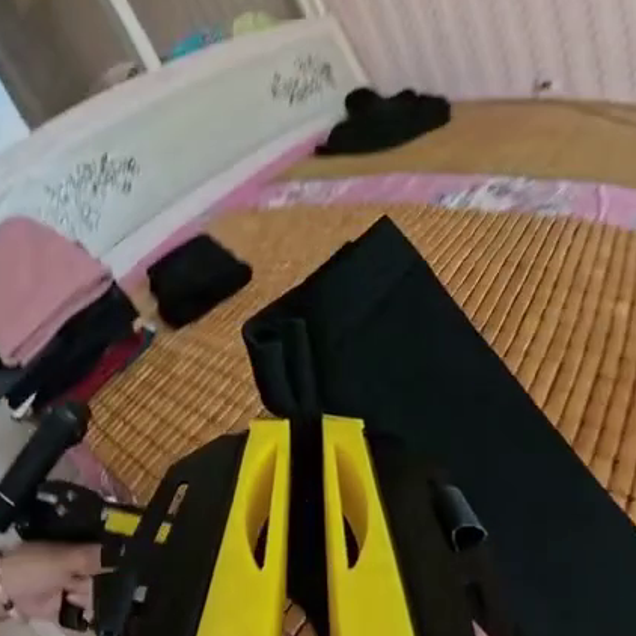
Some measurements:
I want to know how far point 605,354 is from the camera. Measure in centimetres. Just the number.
41.1
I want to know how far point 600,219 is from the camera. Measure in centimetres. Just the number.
62.7
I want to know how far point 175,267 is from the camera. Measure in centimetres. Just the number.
87.1
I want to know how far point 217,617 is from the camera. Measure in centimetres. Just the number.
5.6
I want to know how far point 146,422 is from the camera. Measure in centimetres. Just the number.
56.7
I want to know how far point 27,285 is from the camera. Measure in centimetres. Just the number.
59.4
